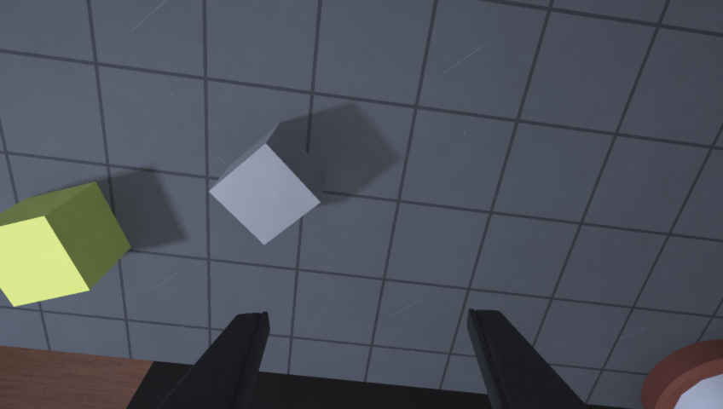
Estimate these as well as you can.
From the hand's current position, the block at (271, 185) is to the left.
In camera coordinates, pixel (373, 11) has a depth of 22.4 centimeters.
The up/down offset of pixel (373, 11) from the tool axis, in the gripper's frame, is 7.0 centimeters up.
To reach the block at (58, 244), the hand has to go left.
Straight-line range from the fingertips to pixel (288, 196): 12.1 centimeters.
